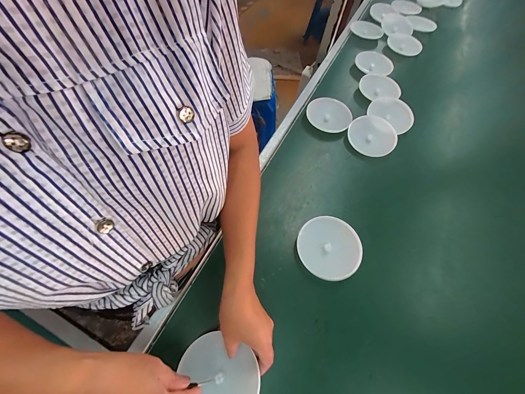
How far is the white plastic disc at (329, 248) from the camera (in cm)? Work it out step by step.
Endpoints: (296, 248), (362, 248)
Actual size: about 12.1 cm
Size in pixels = 362 - 296 = 66 px
Focal length: about 230 px
Distance = focal length * actual size / size in pixels = 230 * 12.1 / 66 = 42.2 cm
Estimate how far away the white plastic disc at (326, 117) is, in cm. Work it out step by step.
Endpoints: (306, 115), (352, 116)
Actual size: about 11.7 cm
Size in pixels = sqrt((352 - 306)^2 + (116 - 115)^2) = 46 px
Distance = focal length * actual size / size in pixels = 230 * 11.7 / 46 = 58.5 cm
